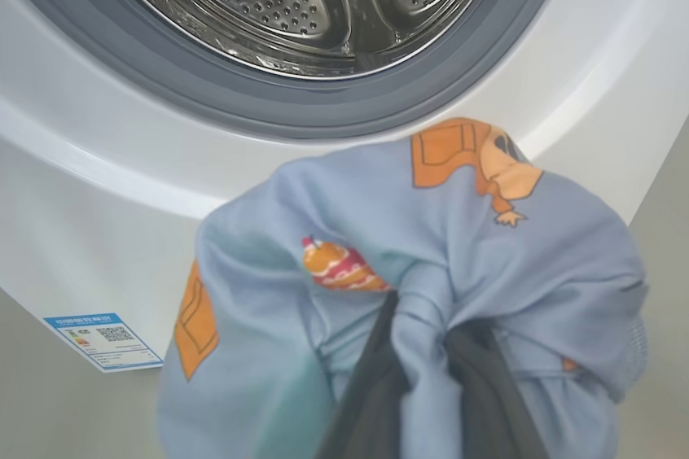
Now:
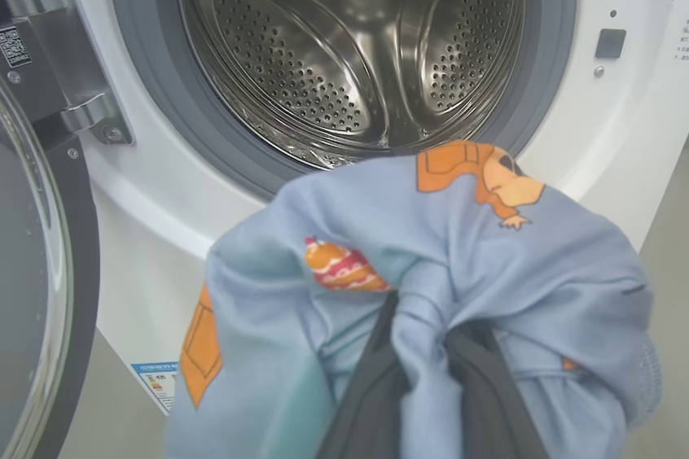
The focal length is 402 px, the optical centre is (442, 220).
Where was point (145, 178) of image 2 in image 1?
out of view
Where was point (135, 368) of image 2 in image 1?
[50, 322]
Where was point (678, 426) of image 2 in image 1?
[677, 368]
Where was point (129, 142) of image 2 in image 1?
out of view
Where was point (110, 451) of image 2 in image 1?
[43, 411]
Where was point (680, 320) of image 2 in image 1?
[679, 255]
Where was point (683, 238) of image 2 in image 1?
[683, 169]
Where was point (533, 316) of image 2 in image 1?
moved
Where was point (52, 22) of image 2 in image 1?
out of view
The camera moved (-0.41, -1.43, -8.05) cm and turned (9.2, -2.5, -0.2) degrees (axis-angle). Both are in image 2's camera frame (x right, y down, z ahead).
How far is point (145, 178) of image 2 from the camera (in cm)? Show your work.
Match in image 1: out of view, so can't triangulate
Depth by eye ≈ 31.2 cm
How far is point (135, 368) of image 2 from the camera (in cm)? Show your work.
Match in image 1: (50, 322)
Lens distortion: too large to triangulate
Depth by eye ≈ 41.4 cm
